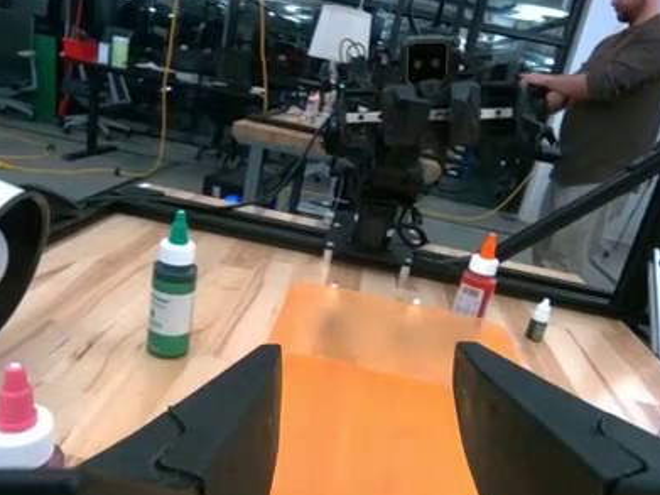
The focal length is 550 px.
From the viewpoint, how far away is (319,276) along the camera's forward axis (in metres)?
0.69

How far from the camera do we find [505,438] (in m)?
0.08

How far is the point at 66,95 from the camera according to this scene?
405.4 centimetres

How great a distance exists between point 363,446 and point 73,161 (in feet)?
12.11

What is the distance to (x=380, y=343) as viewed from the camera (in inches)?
19.51

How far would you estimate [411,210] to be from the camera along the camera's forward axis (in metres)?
0.79

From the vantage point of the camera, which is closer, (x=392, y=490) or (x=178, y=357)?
(x=392, y=490)

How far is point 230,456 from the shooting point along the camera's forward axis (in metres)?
0.07

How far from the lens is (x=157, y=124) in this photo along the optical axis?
422.3 cm

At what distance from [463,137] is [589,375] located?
0.28 meters

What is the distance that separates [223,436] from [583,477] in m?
0.04

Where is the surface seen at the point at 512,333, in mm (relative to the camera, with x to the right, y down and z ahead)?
(212, 101, 635)

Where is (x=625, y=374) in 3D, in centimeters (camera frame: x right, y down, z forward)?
(32.1, 13.8, 58.9)

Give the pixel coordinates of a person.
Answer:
(615, 71)

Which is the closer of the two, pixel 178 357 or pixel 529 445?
pixel 529 445

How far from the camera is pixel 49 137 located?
4.01 metres

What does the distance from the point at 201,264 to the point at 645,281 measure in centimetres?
58.0

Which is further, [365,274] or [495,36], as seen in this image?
[495,36]
